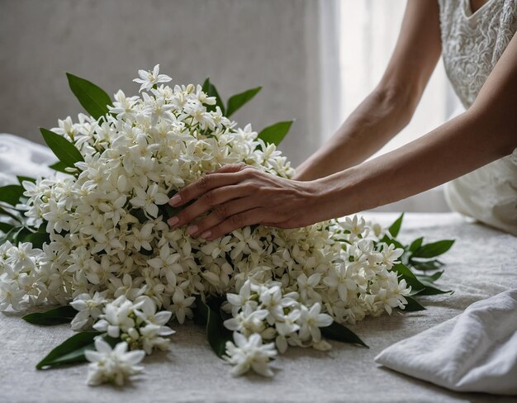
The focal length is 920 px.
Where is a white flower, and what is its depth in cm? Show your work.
Position in the image: (112, 362)
Edges: (88, 365), (143, 358)
Size in pixels = √((143 - 88)² + (365 - 358)²) = 55 px
Real size ≈ 5.2 cm
Distance from the camera = focal length · real size / size in pixels = 920 · 5.2 / 55 = 87.0 cm
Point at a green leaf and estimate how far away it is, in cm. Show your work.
Position in the image: (73, 350)
Edges: (35, 366), (119, 338)
Size in pixels = √((119 - 35)² + (366 - 338)²) = 89 px
Real size ≈ 8.7 cm
Distance from the camera = focal length · real size / size in pixels = 920 · 8.7 / 89 = 89.9 cm
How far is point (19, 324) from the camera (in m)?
1.02
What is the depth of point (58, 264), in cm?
102.2
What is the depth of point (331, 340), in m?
0.97
